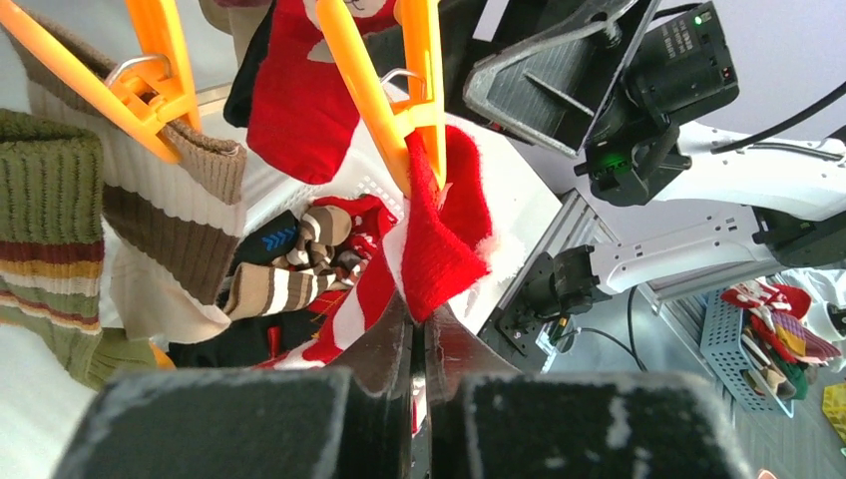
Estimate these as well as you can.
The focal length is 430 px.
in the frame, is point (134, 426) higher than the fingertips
no
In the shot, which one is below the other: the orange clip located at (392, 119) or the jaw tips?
the jaw tips
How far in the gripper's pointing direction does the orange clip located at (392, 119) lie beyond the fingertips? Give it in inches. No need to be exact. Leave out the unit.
1
